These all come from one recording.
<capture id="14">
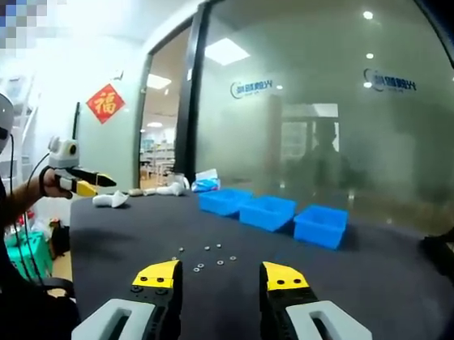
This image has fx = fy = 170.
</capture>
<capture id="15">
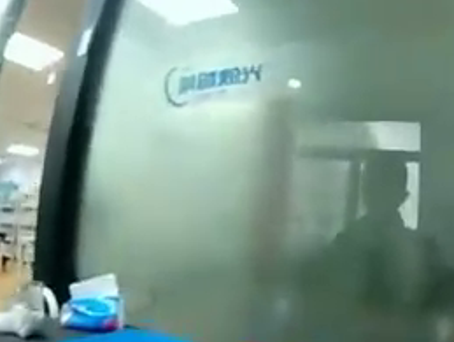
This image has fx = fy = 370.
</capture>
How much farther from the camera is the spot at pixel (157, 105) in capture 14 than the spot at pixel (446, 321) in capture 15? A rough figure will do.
42 inches
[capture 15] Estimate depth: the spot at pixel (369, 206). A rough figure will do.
21 inches
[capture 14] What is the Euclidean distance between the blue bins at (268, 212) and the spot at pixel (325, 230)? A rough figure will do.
6 inches
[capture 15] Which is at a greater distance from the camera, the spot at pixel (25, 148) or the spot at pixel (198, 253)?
The spot at pixel (25, 148)
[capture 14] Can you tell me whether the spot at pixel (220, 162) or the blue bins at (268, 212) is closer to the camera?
The blue bins at (268, 212)
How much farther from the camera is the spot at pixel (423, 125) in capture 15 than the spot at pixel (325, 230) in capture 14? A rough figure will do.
8 inches
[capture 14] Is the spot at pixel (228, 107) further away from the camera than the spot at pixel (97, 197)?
Yes
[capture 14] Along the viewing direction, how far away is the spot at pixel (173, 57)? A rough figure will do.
52 inches
